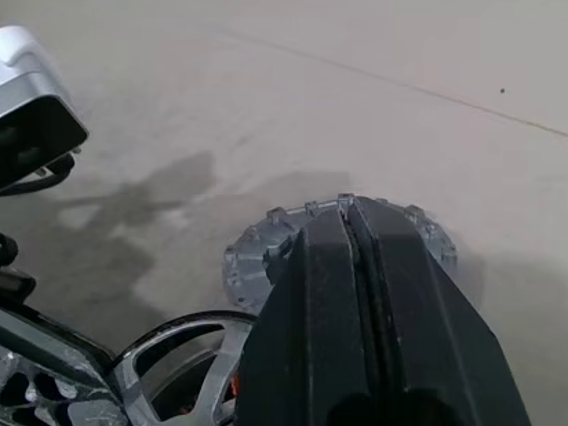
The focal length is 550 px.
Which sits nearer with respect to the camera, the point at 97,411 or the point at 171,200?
the point at 97,411

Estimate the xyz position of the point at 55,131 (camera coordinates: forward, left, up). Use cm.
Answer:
(16.4, 6.9, 2.5)

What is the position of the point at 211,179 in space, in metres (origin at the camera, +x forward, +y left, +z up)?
(0.283, 0.037, 0.018)

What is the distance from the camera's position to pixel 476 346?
65 mm

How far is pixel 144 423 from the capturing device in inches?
4.97

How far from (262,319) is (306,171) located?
8.08 inches

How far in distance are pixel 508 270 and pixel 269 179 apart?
0.12 meters

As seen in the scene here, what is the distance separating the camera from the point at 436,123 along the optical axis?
0.913 ft

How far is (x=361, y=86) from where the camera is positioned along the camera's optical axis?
1.044 ft

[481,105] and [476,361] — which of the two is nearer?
[476,361]

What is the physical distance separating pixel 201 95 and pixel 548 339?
0.25 metres

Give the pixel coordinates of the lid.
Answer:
(276, 248)

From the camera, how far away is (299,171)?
0.901 ft

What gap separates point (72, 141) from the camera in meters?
0.17

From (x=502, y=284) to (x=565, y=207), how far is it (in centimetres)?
5.1

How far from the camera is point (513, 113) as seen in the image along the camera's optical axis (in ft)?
0.89

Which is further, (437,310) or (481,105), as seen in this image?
(481,105)

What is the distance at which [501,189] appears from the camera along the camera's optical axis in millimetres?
238
